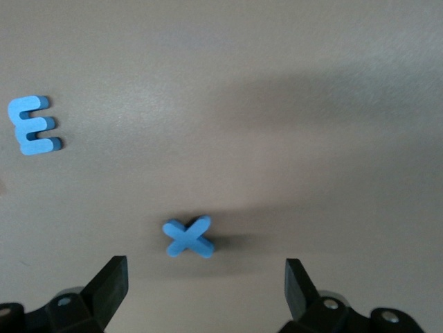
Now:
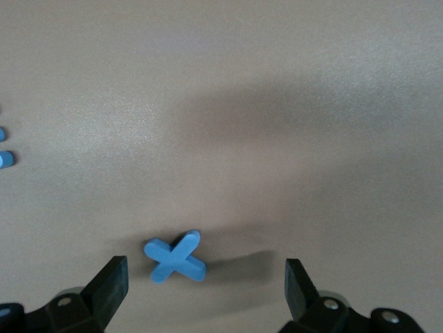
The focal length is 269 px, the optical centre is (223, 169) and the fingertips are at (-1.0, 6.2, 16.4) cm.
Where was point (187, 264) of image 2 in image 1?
[197, 243]
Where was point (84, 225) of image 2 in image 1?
[114, 203]
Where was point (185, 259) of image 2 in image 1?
[196, 239]
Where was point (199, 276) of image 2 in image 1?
[207, 254]
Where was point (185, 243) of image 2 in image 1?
[197, 226]
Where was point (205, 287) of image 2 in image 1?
[213, 261]
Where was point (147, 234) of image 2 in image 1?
[166, 215]
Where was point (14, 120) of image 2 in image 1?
[63, 112]
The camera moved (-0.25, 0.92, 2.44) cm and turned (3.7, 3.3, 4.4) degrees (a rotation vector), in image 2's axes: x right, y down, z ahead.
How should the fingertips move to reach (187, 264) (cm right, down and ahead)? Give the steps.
Match in image 1: (197, 243)
Lens distortion: small
Without the rotation = (197, 243) rotated by (-3.7, -3.3, -4.4) degrees = (187, 265)
Shift in y = 265 - 264 = 1 px, too small to triangulate
Estimated depth ≈ 15.4 cm
Right of the camera = (x - centre x) × depth / focal length = (187 - 223) × 15.4 / 269 = -2.1 cm
Down from the camera = (y - centre y) × depth / focal length = (264 - 169) × 15.4 / 269 = 5.4 cm
From the fingertips = (right, down, depth) - fingertips = (-2.1, 5.4, 15.4) - (-1.0, 6.2, 16.4) = (-1.1, -0.8, -1.0) cm
Between the fingers? yes
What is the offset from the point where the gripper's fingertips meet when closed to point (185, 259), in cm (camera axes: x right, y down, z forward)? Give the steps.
Match in image 1: (196, 239)
Lens distortion: small
Without the rotation = (196, 239) rotated by (-3.7, -3.3, -4.4) degrees = (186, 261)
Shift in y = 261 - 259 = 2 px, too small to triangulate
Estimated depth ≈ 15.3 cm
Right of the camera = (x - centre x) × depth / focal length = (185 - 223) × 15.3 / 269 = -2.2 cm
Down from the camera = (y - centre y) × depth / focal length = (259 - 169) × 15.3 / 269 = 5.1 cm
From the fingertips = (right, down, depth) - fingertips = (-2.2, 5.1, 15.3) - (-1.0, 6.2, 16.4) = (-1.2, -1.1, -1.1) cm
Between the fingers? maybe
